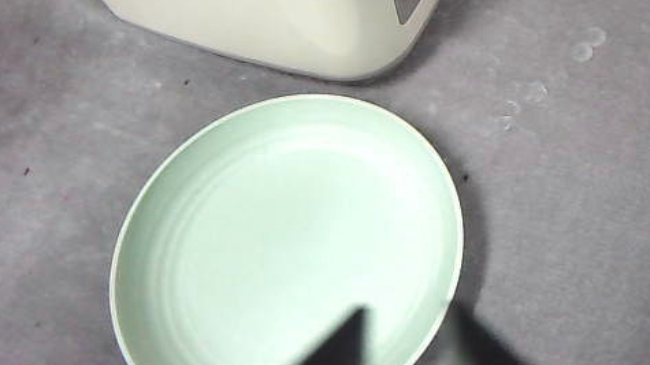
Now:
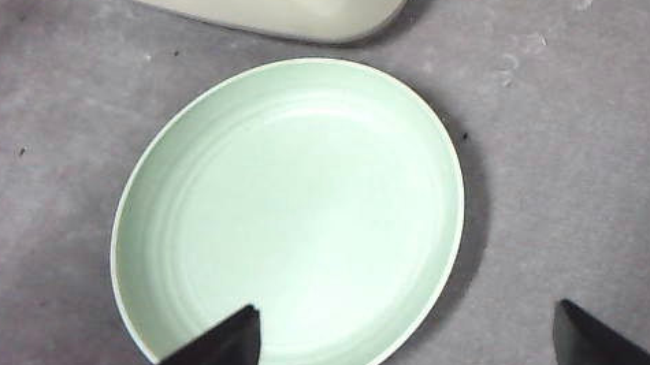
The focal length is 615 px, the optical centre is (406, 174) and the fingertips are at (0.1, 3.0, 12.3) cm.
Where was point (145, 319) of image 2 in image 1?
[141, 345]
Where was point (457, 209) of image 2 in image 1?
[456, 248]
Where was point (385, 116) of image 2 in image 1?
[388, 154]
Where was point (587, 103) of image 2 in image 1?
[585, 151]
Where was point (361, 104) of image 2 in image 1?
[366, 141]
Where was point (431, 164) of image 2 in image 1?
[432, 203]
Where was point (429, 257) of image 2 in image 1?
[426, 295]
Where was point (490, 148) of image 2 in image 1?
[490, 190]
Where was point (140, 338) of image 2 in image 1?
[134, 364]
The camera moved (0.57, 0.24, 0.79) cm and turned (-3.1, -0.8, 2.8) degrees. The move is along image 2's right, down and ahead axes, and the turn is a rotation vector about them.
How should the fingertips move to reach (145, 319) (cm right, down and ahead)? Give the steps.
In image 1: (141, 345)
Lens distortion: small
With the camera's turn undone = (141, 345) rotated by (3.1, 0.8, -2.8) degrees = (162, 321)
Disparity in x = 162 - 145 = 17 px
Pixels from centre = 162 - 406 = -244 px
Depth = (focal length * move right - pixels from centre * move ahead) / disparity = (615 * 0.57 - (-244) * 0.79) / 17 = (350.55 - (-192.76)) / 17 = 543.31 / 17 = 32.0 cm
Right of the camera = (x - centre x) * depth / focal length = (145 - 406) * 32.0 / 615 = -13.6 cm
Down from the camera = (y - centre y) * depth / focal length = (319 - 174) * 32.0 / 615 = 7.5 cm
Offset = (right, down, depth) - fingertips = (-13.6, 7.5, 32.0) - (0.1, 3.0, 12.3) = (-13.7, 4.5, 19.7) cm
Is that point where the fingertips would close? no
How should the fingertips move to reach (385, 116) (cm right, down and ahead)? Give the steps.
In image 1: (388, 154)
Lens distortion: small
With the camera's turn undone = (388, 154) rotated by (3.1, 0.8, -2.8) degrees = (395, 121)
Disparity in x = 395 - 385 = 10 px
Pixels from centre = 395 - 406 = -11 px
Depth = (focal length * move right - pixels from centre * move ahead) / disparity = (615 * 0.57 - (-11) * 0.79) / 10 = (350.55 - (-8.69)) / 10 = 359.24 / 10 = 35.9 cm
Right of the camera = (x - centre x) * depth / focal length = (385 - 406) * 35.9 / 615 = -1.2 cm
Down from the camera = (y - centre y) * depth / focal length = (116 - 174) * 35.9 / 615 = -3.4 cm
Offset = (right, down, depth) - fingertips = (-1.2, -3.4, 35.9) - (0.1, 3.0, 12.3) = (-1.3, -6.4, 23.6) cm
Is that point where the fingertips would close? no
